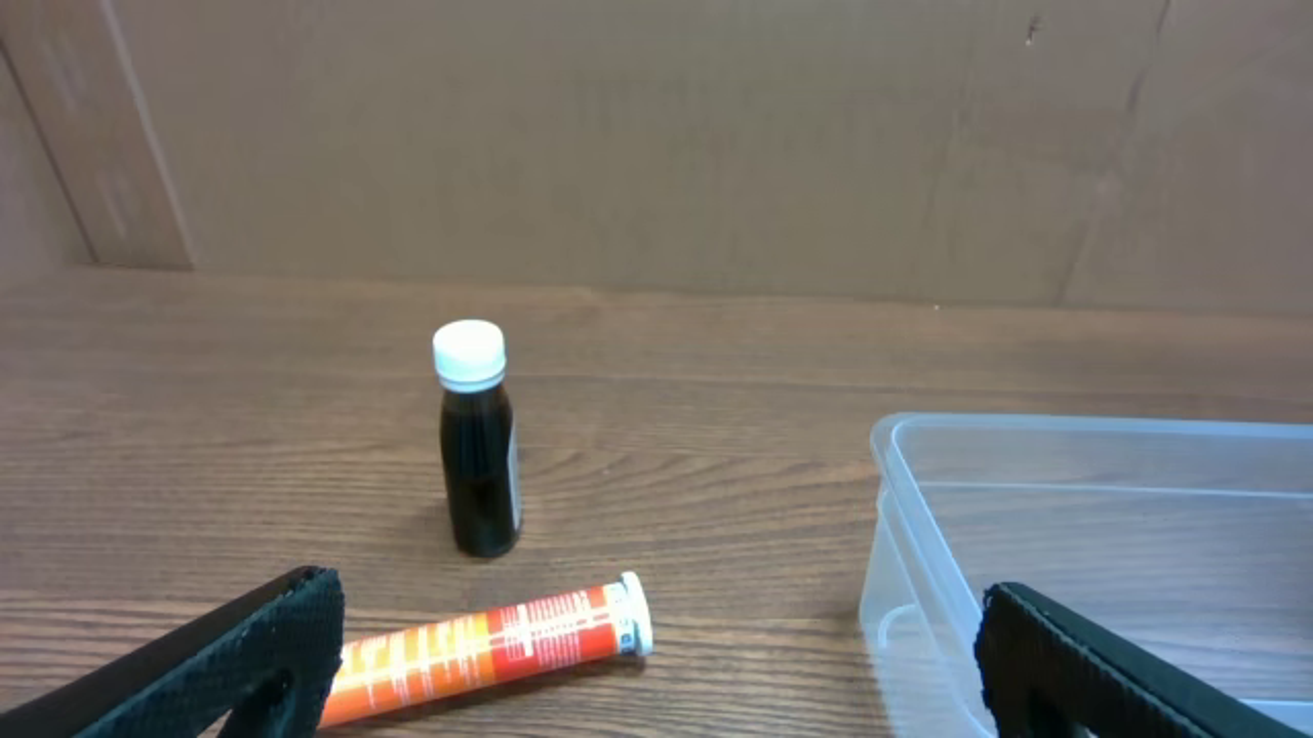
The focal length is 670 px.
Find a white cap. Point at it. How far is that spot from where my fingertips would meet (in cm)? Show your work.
Where the fingertips would meet: pixel (653, 607), depth: about 9.5 cm
White cap: pixel (466, 339), depth: about 28.4 cm
Forward = object depth - fingertip depth = 28.4 - 9.5 = 18.9 cm
Right of the fingertips: about -8.2 cm
Down from the fingertips: about -4.8 cm
Total distance = sqrt(forward^2 + right^2 + down^2) = sqrt(18.9^2 + (-8.2)^2 + (-4.8)^2) = 21.2 cm
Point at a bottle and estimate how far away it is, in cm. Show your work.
Position in the image: (476, 431)
Edge pixels: (442, 441), (514, 435)
Span in the image = sqrt((514 - 442)^2 + (441 - 435)^2) = 72 px
True span: about 3.1 cm
Depth = focal length * true span / span in the image = 670 * 3.1 / 72 = 28.8 cm
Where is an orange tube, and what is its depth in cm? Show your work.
Position in the image: (440, 659)
Edge pixels: (472, 615), (488, 683)
Span in the image = sqrt((488 - 472)^2 + (683 - 615)^2) = 70 px
True span: about 2.6 cm
Depth = focal length * true span / span in the image = 670 * 2.6 / 70 = 24.9 cm
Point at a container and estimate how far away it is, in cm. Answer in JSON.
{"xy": [1141, 515], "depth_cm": 29.4}
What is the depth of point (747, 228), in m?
0.59
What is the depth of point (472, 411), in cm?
28.8
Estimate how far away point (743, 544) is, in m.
0.34
